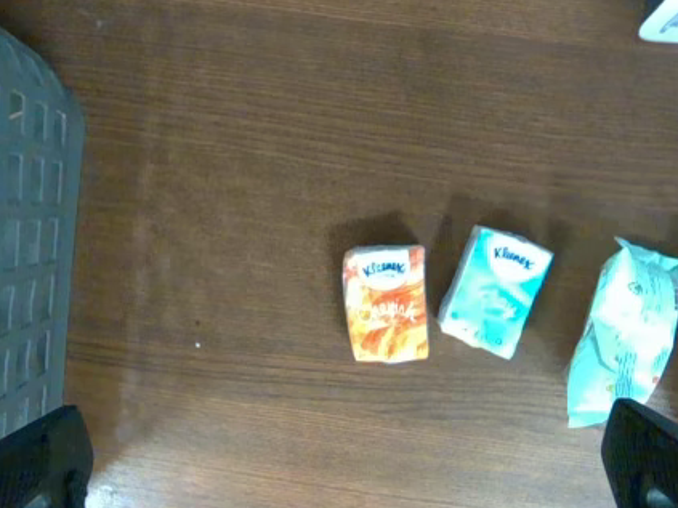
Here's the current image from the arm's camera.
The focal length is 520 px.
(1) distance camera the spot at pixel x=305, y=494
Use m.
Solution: 0.386 m.
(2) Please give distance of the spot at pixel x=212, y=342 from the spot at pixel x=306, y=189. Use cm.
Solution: 13.1 cm.
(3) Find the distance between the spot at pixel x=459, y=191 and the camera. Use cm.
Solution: 36.4 cm.
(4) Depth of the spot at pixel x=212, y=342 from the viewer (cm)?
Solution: 38.3 cm.
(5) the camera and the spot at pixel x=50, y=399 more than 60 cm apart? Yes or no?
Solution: No.
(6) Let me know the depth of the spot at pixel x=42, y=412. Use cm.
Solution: 35.4 cm.
